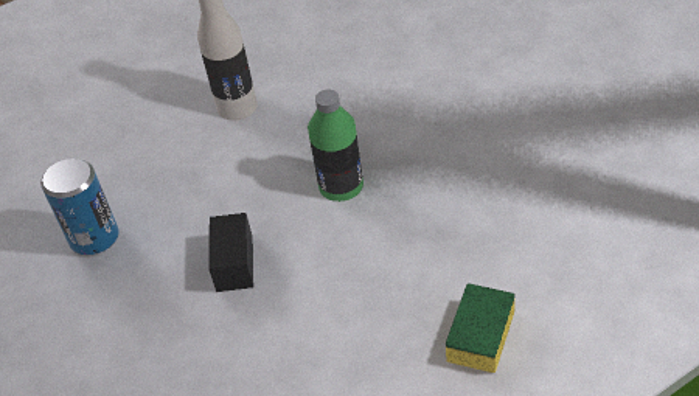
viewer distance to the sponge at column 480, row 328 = 123 cm
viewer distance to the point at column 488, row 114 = 153 cm
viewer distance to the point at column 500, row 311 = 125 cm
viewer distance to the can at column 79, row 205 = 135 cm
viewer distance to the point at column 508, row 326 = 127 cm
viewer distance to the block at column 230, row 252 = 134 cm
